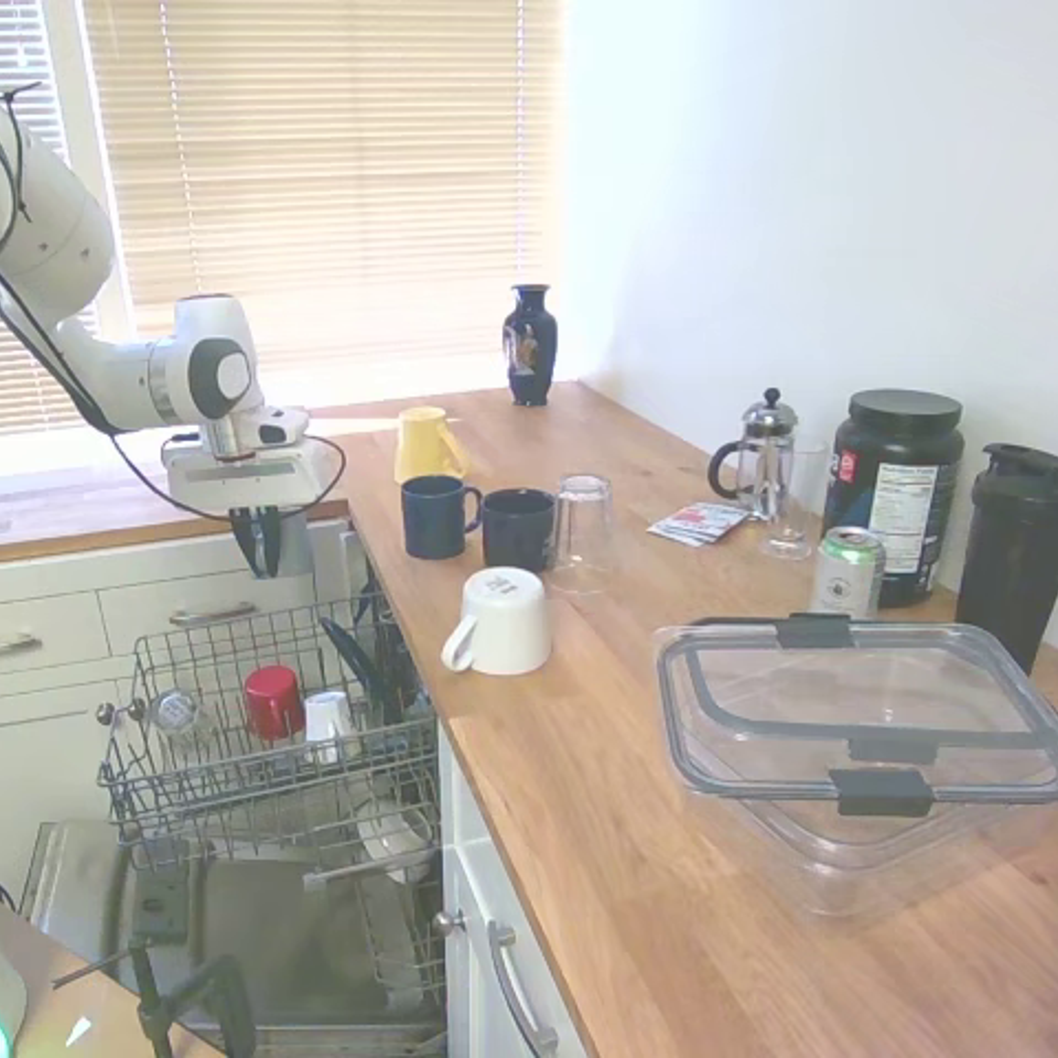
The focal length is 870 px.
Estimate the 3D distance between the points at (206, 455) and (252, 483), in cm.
6.6
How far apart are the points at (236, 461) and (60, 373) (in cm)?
22.7
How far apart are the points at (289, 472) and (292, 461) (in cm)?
1.5
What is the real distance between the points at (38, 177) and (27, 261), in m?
0.065
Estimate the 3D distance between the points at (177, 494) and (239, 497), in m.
0.082
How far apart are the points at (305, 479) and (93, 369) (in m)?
0.266
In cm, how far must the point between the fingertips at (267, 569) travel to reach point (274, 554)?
2.9
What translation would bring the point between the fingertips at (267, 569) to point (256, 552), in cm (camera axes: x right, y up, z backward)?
-1.2, 2.3, 1.5
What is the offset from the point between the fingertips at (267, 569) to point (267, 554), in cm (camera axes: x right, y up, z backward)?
0.3, 2.1, 2.2
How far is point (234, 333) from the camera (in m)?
0.973
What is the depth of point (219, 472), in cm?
105.8
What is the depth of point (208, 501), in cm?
107.4
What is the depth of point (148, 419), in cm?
92.7
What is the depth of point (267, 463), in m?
1.039
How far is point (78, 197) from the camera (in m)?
0.685
